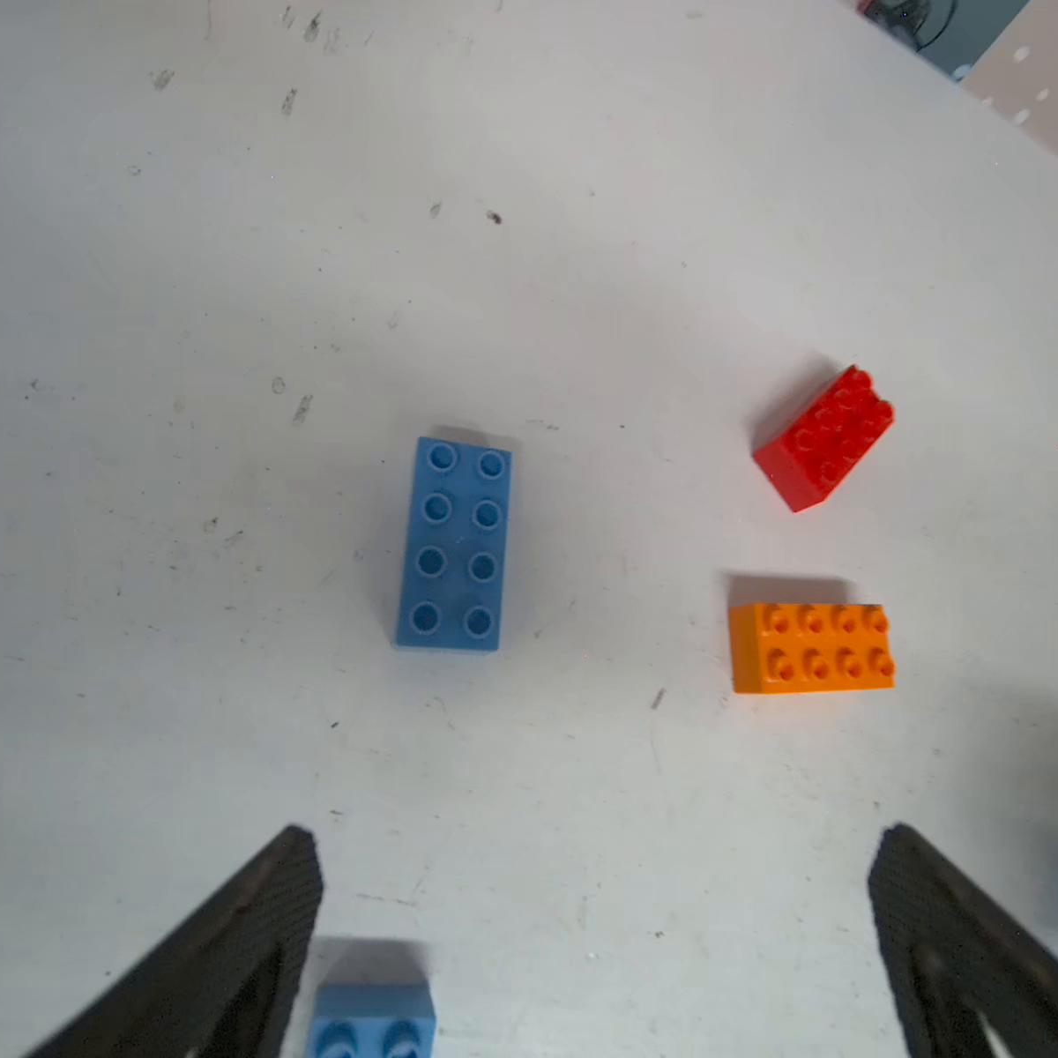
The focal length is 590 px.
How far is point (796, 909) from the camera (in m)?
0.22
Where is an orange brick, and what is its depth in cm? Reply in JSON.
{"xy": [799, 648], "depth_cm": 22.5}
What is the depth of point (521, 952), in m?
0.19
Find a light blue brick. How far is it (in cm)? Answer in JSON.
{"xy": [369, 1019], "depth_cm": 15.3}
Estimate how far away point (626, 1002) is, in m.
0.19
